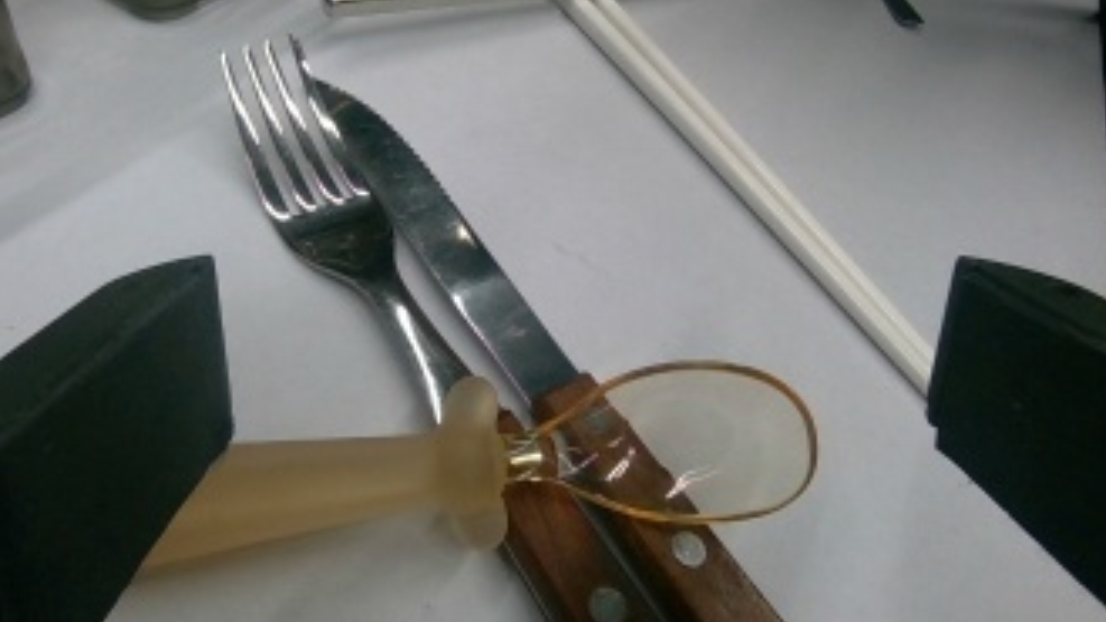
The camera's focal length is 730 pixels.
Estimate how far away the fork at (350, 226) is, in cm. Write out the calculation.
Actual span ≈ 2.2 cm
Endpoints: (296, 255), (382, 210)
Span in pixels = √((382 − 296)² + (255 − 210)²) = 97 px
Depth = focal length × actual span / span in pixels = 730 × 2.2 / 97 = 16.6 cm
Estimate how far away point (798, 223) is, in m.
0.19
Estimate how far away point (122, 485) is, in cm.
6.7
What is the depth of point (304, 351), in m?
0.14
